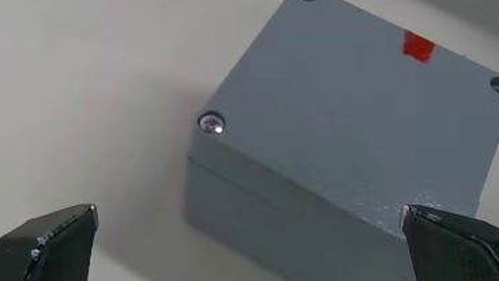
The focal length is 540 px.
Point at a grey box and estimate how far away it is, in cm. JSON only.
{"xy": [340, 128], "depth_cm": 15.0}
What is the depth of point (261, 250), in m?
0.175
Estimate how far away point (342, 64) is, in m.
0.163
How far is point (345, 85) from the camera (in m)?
0.159
